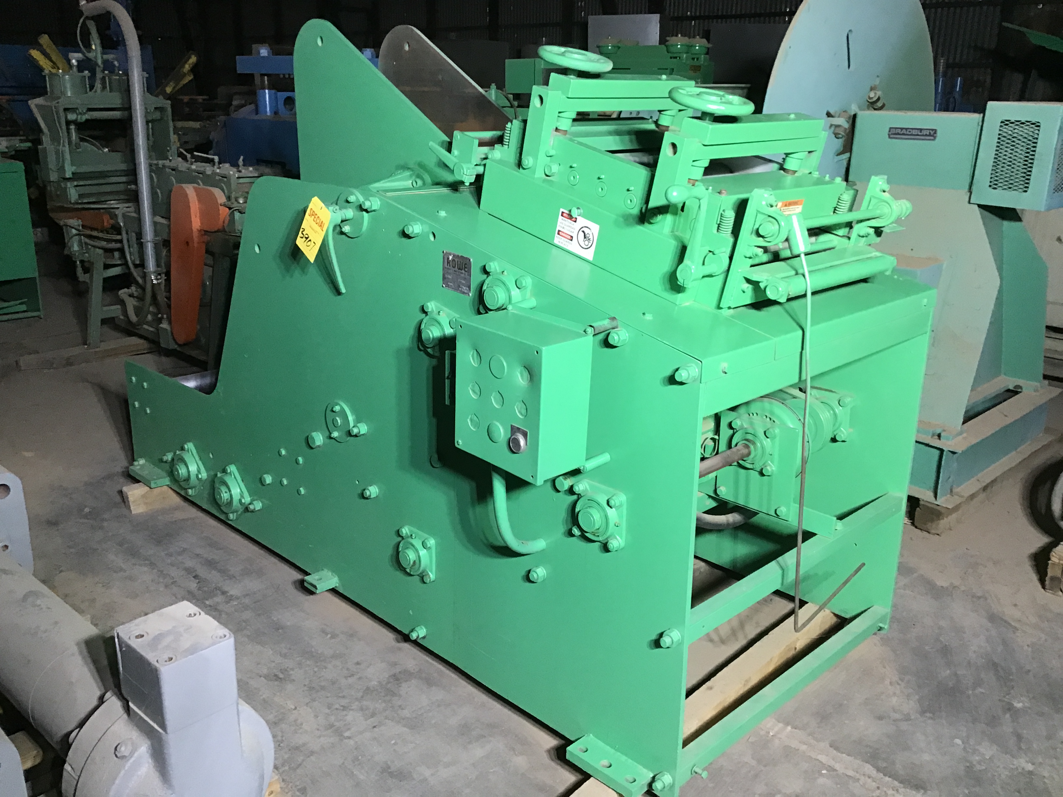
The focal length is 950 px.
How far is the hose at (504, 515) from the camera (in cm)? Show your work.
Opposite edges: (491, 468), (540, 550)
True span ≈ 18.2 cm
Span in the image = √((540 − 491)² + (550 − 468)²) = 96 px
Distance = focal length × true span / span in the image = 950 × 18.2 / 96 = 180.1 cm
